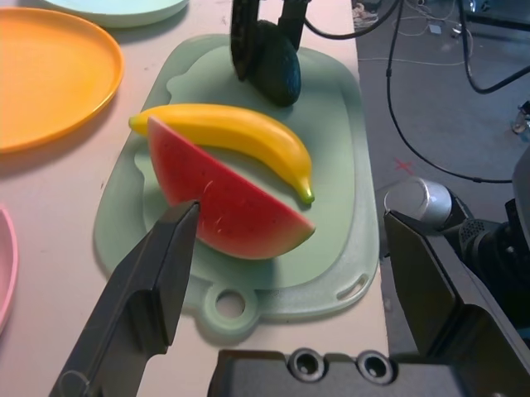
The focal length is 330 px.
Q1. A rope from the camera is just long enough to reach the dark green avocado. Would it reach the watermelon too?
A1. Yes

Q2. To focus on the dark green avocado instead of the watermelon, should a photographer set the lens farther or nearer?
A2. Farther

